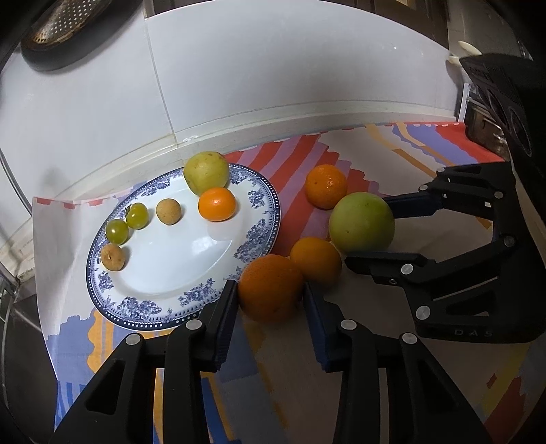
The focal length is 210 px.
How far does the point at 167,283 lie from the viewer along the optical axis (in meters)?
0.152

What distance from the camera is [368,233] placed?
12.1cm

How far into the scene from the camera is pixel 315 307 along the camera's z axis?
3.58 inches

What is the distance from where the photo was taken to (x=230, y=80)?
0.224 meters

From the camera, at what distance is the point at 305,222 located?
0.187 metres

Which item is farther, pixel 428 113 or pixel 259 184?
pixel 428 113

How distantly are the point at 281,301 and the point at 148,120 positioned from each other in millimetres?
278

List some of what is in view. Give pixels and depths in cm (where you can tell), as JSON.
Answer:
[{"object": "metal strainer", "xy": [68, 30]}, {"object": "cloth", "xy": [426, 164], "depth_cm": 24.6}]

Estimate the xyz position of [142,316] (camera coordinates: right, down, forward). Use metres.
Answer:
(-0.093, 0.061, 0.123)

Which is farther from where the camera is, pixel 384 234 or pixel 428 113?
pixel 428 113

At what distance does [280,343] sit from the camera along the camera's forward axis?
0.117m

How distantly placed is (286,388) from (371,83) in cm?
43.3

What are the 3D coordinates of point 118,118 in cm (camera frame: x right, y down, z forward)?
(-20.6, -15.4, 19.6)

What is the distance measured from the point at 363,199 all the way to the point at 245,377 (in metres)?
0.134

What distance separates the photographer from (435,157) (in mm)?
260

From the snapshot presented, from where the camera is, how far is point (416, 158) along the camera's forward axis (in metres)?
0.257

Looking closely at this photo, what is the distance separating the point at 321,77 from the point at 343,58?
0.056 metres

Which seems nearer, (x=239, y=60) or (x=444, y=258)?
(x=444, y=258)
